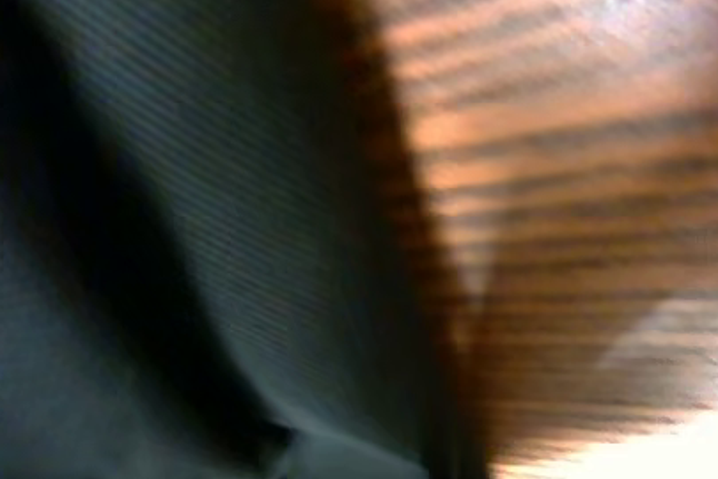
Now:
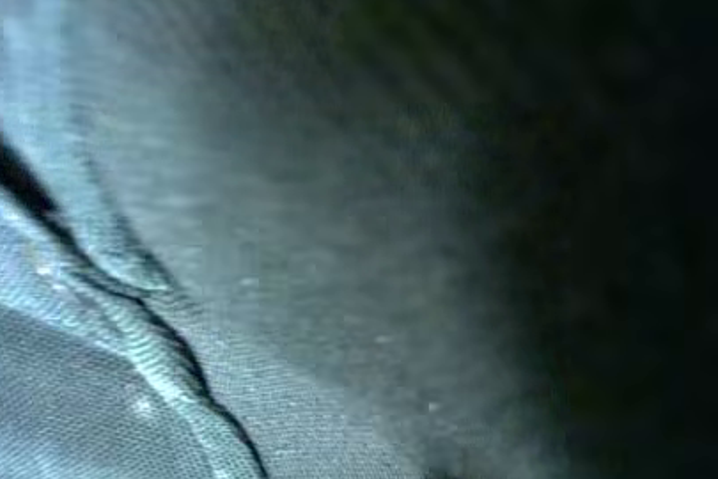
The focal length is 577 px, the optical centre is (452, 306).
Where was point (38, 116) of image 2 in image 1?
out of view
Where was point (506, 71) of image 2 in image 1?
out of view
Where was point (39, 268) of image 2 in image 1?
out of view
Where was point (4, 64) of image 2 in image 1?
out of view
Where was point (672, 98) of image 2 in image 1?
out of view
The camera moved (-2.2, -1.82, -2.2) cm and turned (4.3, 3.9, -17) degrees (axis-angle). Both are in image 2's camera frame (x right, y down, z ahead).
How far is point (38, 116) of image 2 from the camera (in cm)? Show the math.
Match in image 1: out of view, so can't triangulate
Estimated depth ≈ 9.6 cm
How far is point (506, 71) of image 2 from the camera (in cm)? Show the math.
Match in image 1: out of view, so can't triangulate
Estimated depth ≈ 6.8 cm
